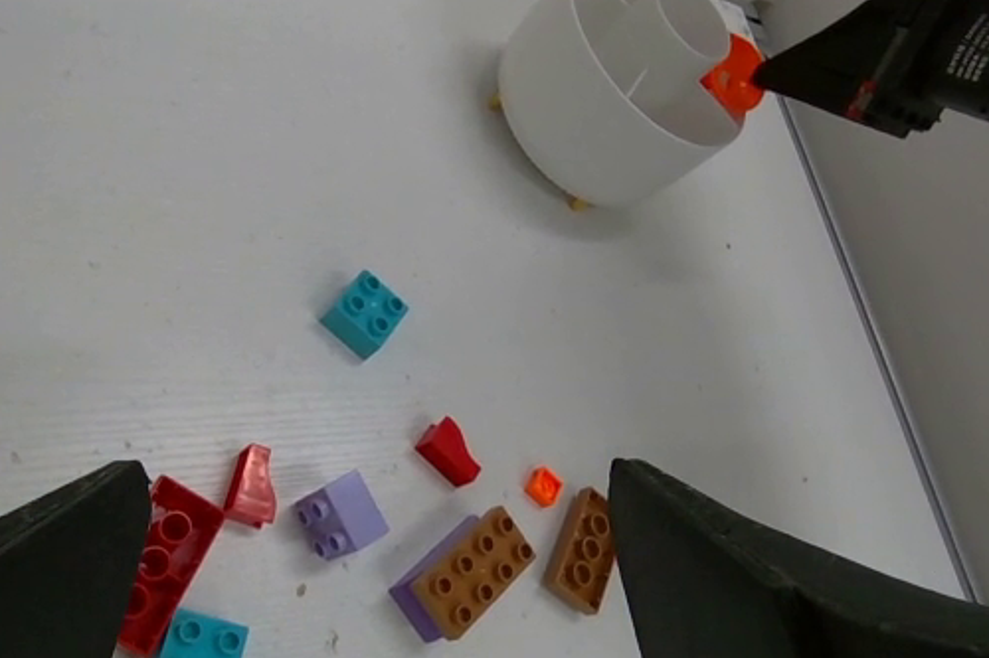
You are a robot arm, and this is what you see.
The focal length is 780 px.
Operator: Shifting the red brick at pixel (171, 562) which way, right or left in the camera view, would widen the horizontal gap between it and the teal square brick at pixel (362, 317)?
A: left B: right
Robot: A: left
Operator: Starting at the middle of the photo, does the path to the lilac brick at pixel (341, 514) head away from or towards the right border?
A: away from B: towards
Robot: A: away from
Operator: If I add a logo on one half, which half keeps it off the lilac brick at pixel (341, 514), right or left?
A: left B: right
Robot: B: right
